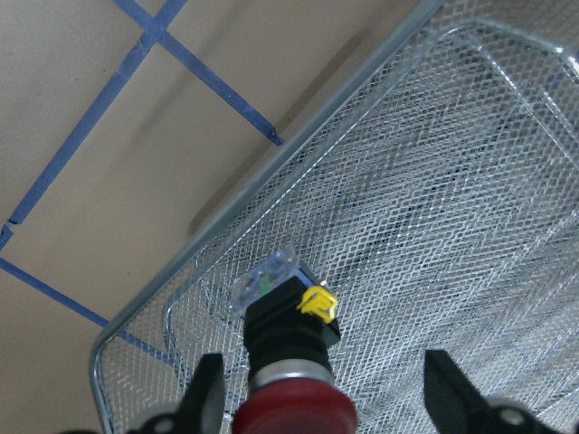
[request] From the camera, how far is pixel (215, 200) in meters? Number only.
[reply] 0.340
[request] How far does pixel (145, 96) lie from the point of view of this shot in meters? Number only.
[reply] 0.302
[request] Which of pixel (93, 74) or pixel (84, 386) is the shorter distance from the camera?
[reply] pixel (93, 74)
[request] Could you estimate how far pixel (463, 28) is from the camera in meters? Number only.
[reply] 0.205
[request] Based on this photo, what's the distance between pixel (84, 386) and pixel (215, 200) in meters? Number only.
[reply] 0.251
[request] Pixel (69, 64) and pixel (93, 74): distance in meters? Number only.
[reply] 0.017
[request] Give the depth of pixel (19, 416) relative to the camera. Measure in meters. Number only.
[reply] 0.438
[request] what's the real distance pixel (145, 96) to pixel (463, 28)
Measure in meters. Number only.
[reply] 0.212
